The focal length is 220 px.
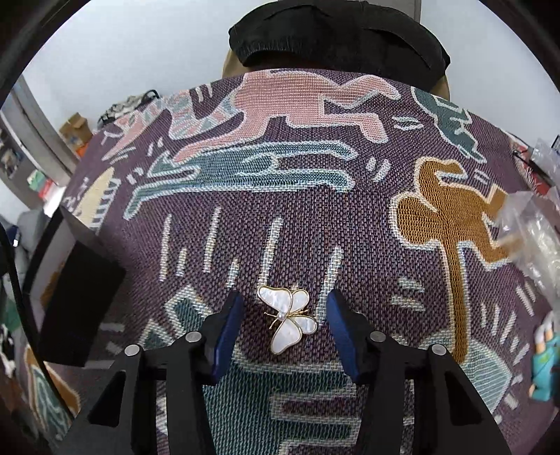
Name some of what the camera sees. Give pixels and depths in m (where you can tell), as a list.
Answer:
- black box [70,301]
- white mother-of-pearl butterfly brooch [289,323]: 0.115 m
- patterned cloth [315,224]: 0.148 m

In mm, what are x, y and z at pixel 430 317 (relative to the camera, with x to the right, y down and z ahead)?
(94, 49, 109)

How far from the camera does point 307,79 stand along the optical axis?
206mm

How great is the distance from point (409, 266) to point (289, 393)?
109 millimetres

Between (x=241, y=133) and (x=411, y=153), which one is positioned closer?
(x=411, y=153)

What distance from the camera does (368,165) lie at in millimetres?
169

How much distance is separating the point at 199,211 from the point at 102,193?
0.597 feet

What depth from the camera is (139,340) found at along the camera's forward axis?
0.394 feet

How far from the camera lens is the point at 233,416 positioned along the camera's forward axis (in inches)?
3.72

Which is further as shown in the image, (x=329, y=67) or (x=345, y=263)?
(x=329, y=67)

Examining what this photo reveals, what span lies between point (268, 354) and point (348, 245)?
0.278ft

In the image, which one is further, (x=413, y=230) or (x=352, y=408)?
(x=413, y=230)

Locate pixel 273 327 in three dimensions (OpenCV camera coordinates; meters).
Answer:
(-0.006, 0.051, 0.120)

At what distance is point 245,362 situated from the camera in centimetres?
11.1

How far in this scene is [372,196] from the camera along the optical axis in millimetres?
152

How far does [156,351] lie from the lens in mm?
68

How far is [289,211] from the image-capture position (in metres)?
0.155

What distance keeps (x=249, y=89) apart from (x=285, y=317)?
0.259 m
